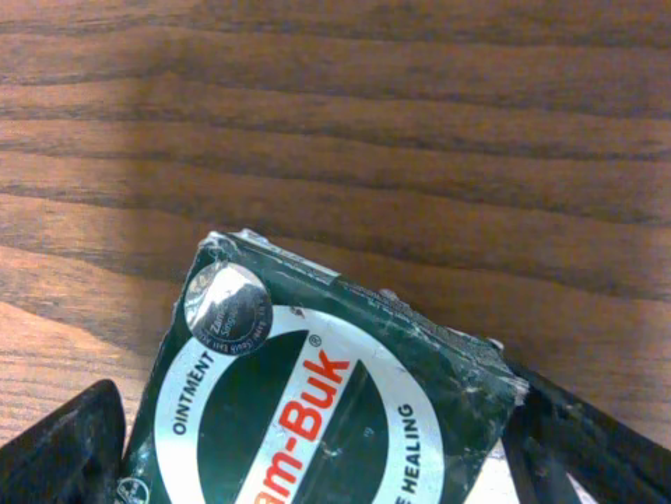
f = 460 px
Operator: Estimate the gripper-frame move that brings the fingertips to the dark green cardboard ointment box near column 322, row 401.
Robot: Right 0.2 inches, up 0.6 inches and back 0.4 inches
